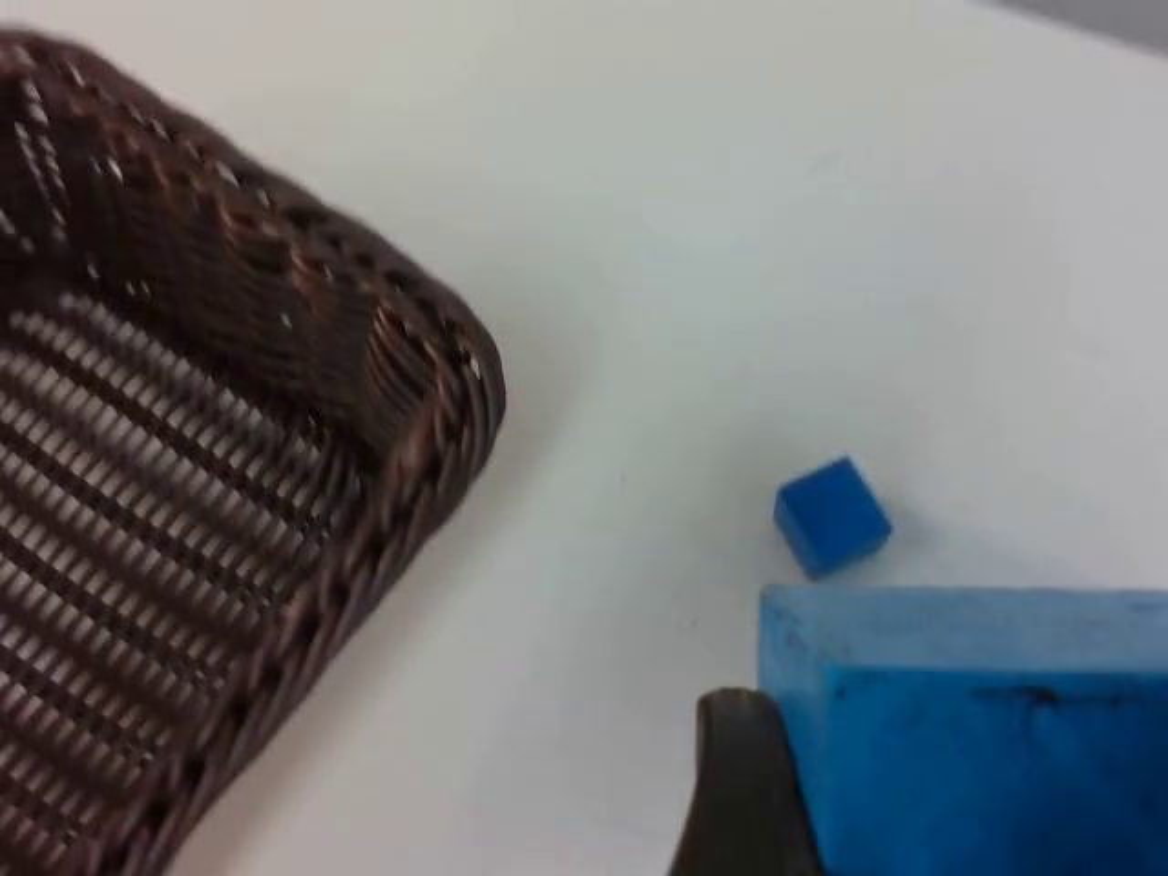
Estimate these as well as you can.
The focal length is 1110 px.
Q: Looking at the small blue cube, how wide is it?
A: 35 mm
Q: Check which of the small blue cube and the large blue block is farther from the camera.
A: the small blue cube
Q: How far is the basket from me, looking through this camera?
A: 412 mm
